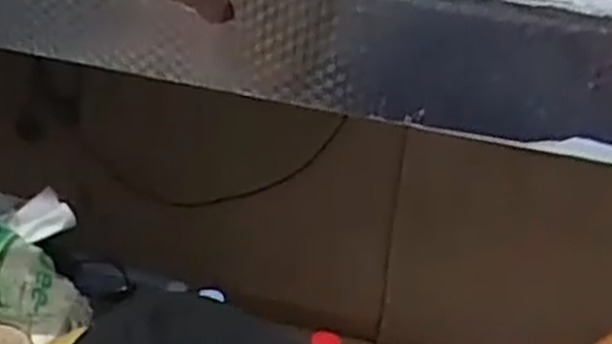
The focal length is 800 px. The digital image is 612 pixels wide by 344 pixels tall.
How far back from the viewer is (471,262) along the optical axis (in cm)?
108.8

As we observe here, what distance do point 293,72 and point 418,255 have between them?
54.4 cm

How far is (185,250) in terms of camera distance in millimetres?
1354

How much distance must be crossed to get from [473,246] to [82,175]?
685 millimetres

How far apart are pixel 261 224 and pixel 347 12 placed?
78.5cm

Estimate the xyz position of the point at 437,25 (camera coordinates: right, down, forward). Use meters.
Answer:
(0.090, -0.101, 0.559)

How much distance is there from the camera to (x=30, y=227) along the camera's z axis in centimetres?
85.3

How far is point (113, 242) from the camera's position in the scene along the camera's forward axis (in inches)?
57.10

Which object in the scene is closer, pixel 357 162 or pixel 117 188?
pixel 357 162

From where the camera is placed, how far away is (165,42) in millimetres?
596

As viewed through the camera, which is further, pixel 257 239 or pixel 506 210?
pixel 257 239

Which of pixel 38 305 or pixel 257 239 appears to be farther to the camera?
pixel 257 239

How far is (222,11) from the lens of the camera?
573mm

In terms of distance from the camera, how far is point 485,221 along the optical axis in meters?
1.05

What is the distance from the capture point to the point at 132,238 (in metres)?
1.41

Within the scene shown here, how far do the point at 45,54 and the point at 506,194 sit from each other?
2.033 ft

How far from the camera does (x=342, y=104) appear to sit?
576 mm

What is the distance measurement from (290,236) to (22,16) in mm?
744

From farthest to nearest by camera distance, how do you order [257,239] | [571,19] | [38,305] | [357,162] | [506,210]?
[257,239]
[357,162]
[506,210]
[38,305]
[571,19]

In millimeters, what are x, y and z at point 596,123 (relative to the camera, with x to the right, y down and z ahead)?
(180, -31, 519)

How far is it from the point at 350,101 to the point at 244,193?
2.242 feet

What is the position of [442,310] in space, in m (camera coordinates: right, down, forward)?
(0.182, 0.185, 1.119)

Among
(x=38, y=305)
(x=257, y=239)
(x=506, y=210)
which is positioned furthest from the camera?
(x=257, y=239)
